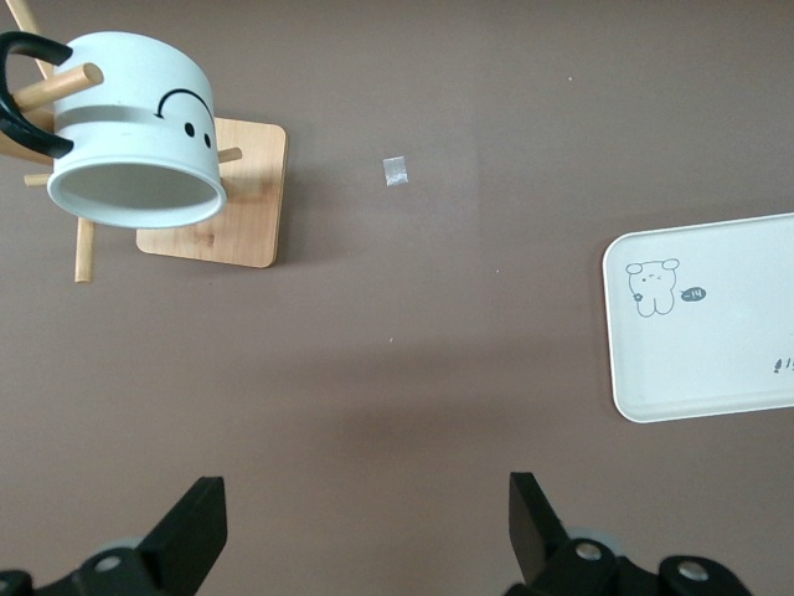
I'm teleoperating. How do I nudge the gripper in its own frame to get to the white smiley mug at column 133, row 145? 13.5 cm to the left; 13.9 cm up; 10.7 cm forward
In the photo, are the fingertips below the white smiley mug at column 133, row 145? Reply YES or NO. YES
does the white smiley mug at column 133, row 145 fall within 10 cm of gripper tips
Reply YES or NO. NO
